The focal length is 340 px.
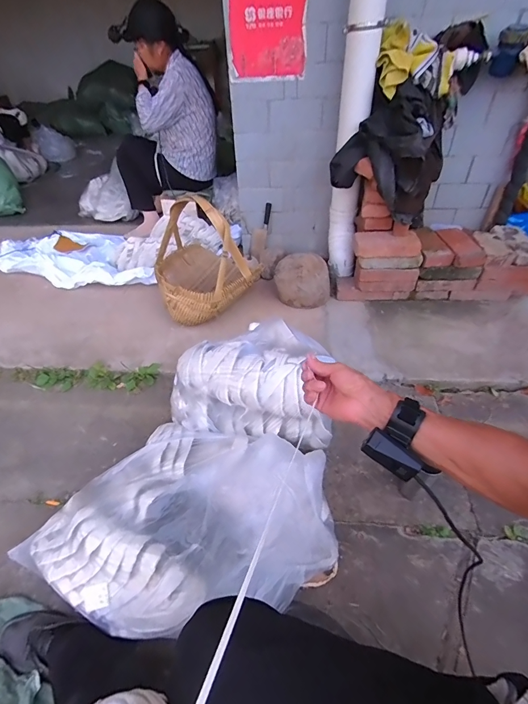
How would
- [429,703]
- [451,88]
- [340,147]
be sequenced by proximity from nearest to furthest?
[429,703] < [451,88] < [340,147]

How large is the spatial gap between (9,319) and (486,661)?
1923mm

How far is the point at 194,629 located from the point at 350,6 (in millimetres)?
1634

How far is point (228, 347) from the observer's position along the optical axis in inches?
37.75

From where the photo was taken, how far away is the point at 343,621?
0.723m

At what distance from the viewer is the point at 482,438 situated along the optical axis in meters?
0.407

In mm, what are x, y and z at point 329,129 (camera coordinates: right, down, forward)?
(260, -888, 1377)

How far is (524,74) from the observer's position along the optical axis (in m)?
1.132

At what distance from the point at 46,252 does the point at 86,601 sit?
1623 mm

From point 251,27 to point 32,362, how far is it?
4.678ft

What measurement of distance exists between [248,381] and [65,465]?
24.28 inches

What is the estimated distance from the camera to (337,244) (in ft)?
5.019

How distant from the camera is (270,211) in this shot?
1642mm

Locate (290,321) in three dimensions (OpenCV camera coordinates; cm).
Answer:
(11.1, -12.8, 145.2)

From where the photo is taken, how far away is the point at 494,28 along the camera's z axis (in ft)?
3.765

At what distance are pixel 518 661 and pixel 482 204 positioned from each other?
5.337ft

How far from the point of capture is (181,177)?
1783mm

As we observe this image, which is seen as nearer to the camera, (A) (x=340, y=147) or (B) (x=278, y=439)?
(B) (x=278, y=439)

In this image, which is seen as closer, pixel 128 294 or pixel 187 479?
pixel 187 479

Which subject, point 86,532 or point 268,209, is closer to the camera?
point 86,532

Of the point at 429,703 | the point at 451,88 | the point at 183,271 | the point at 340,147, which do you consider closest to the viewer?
the point at 429,703

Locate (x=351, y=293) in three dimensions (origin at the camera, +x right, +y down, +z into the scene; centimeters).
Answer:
(38.3, -25.6, 151.5)

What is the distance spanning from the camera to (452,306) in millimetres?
1501
